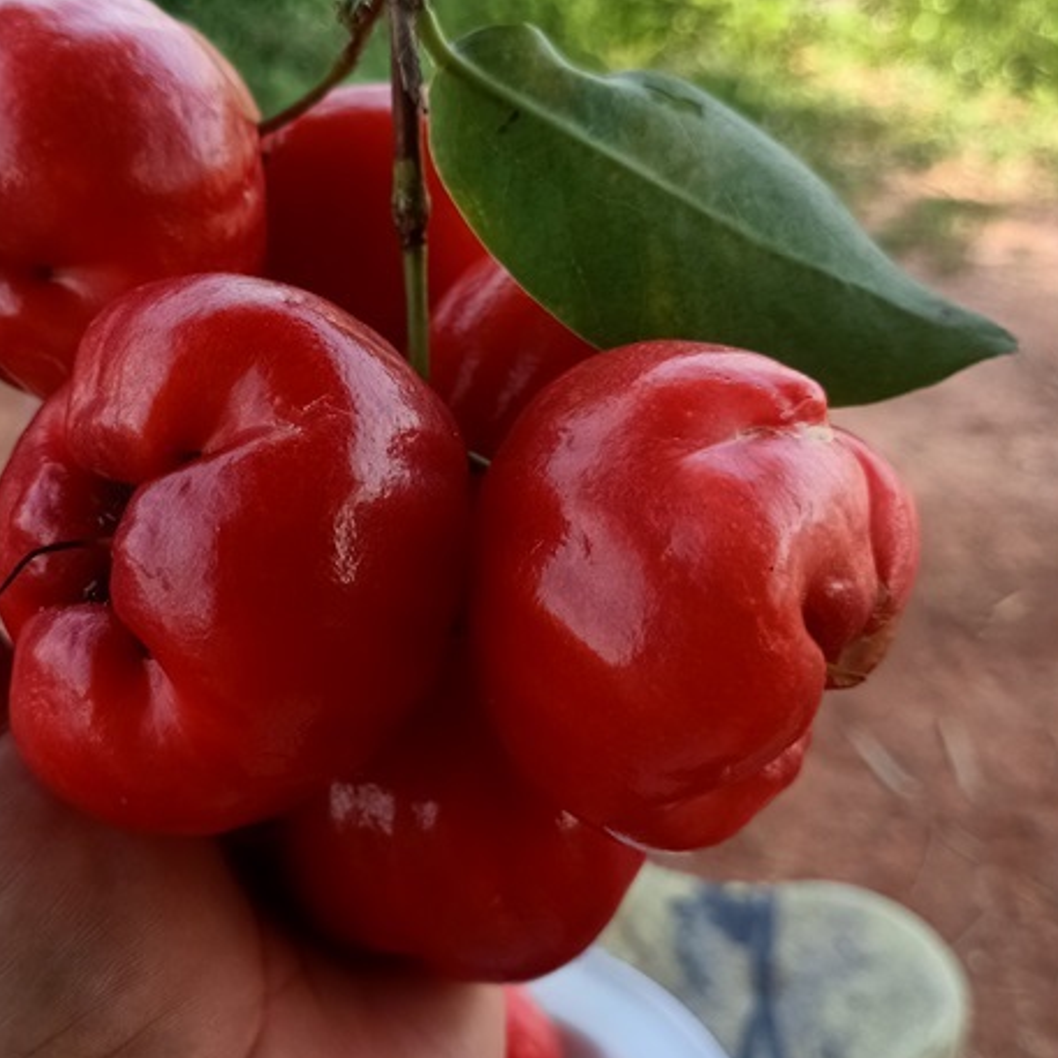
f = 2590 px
Input: Width of the green leaf at 677,223 please.
A) 9 mm
B) 32 mm
C) 17 mm
D) 60 mm
Output: B
Input: How far does the wax apple fruit at 223,554 lie from the point of view of this shot?
A) 583 mm
B) 286 mm
Output: B
Input: What's the spatial distance between the green leaf at 677,223 and the bunch of red rose apple at 353,494?
A) 110 mm
B) 386 mm
C) 59 mm
D) 206 mm
Output: C
Input: Guess how far the green leaf at 677,223 is from the lens.
A) 636 mm
B) 318 mm
Output: B
Input: Find the distance between the bunch of red rose apple and the camera.
A) 290 mm
B) 928 mm
C) 519 mm
Output: A
